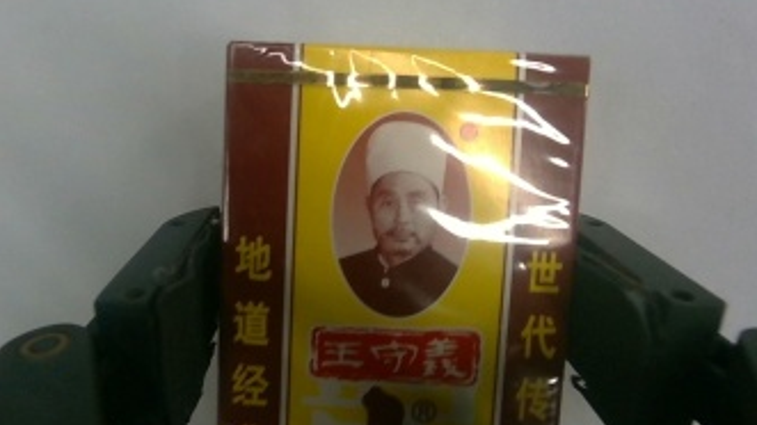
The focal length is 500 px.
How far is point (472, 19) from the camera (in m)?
0.104
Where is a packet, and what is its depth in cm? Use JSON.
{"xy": [405, 149], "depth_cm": 7.0}
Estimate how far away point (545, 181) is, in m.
0.071
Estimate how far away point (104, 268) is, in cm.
11.0
